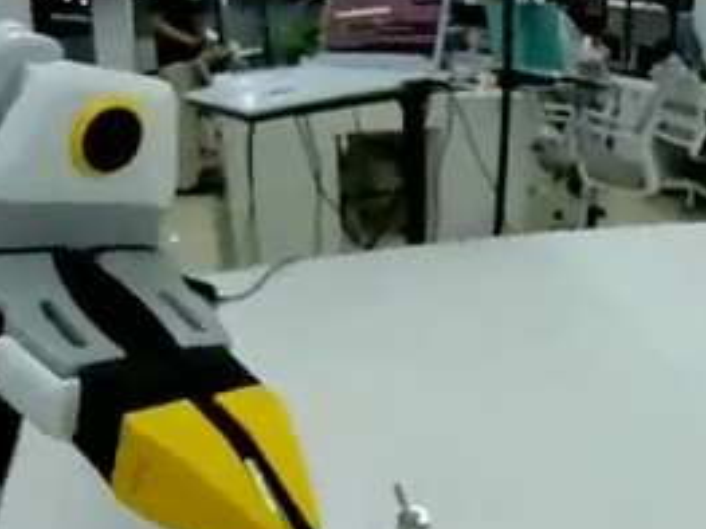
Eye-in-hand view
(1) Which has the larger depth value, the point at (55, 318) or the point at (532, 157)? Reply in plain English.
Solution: Measured from the camera, the farther of the point at (55, 318) and the point at (532, 157) is the point at (532, 157).
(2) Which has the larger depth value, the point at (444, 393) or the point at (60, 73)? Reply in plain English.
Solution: Measured from the camera, the farther of the point at (444, 393) and the point at (60, 73) is the point at (444, 393).
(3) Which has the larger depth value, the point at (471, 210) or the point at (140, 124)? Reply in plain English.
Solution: Measured from the camera, the farther of the point at (471, 210) and the point at (140, 124) is the point at (471, 210).
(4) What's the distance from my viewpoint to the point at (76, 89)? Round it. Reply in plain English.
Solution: The depth at the point at (76, 89) is 16 cm.
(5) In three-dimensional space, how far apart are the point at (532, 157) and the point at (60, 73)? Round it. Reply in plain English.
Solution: The real-world distance between the point at (532, 157) and the point at (60, 73) is approximately 251 cm.
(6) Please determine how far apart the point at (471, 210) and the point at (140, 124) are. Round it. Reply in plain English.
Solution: The point at (471, 210) and the point at (140, 124) sit about 213 cm from each other.
